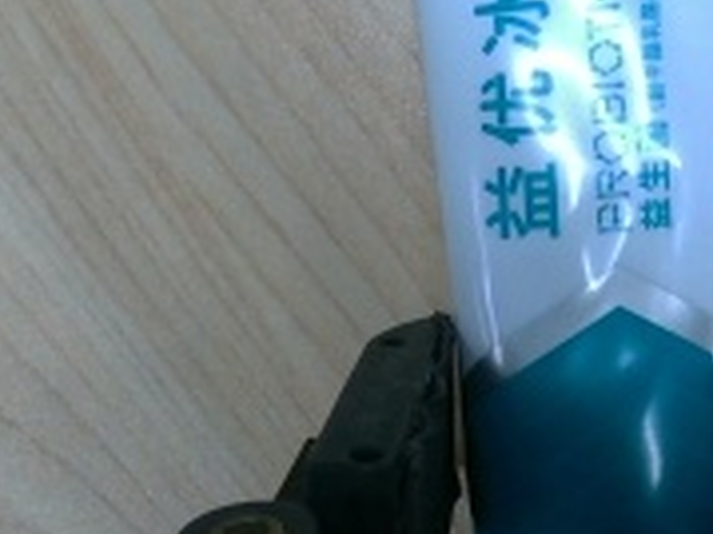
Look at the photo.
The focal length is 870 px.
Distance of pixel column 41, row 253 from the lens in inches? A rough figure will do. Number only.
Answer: 5
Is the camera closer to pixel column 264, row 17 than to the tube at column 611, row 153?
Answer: No.
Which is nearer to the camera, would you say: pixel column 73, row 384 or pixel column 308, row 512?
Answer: pixel column 308, row 512
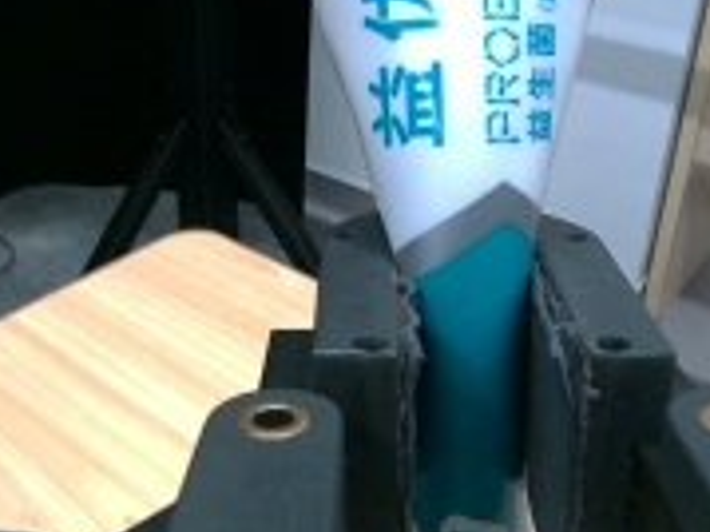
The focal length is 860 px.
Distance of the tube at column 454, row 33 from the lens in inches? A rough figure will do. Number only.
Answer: 3
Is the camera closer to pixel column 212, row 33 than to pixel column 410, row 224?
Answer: No.
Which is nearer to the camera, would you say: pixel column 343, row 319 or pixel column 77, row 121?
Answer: pixel column 343, row 319
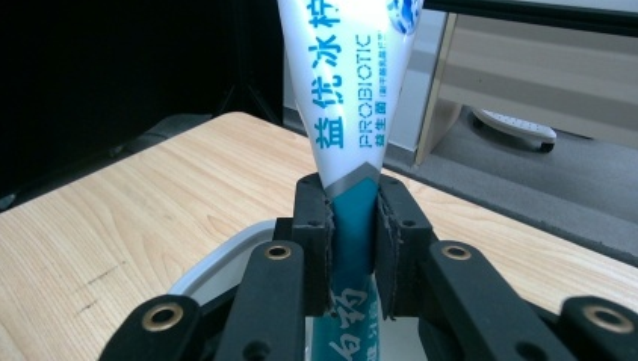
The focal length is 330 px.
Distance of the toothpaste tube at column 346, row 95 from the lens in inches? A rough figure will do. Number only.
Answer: 3
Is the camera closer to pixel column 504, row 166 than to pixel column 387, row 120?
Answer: No.
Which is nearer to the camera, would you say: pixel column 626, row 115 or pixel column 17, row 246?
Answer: pixel column 17, row 246
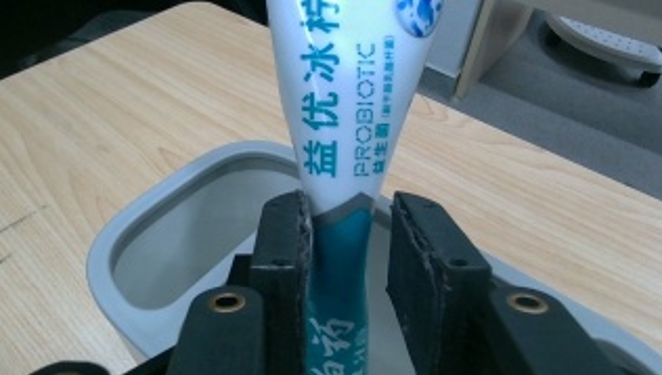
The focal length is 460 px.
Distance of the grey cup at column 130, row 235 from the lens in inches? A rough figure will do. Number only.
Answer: 5
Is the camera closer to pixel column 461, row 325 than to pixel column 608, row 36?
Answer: Yes.
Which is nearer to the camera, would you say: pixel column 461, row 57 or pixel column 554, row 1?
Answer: pixel column 554, row 1
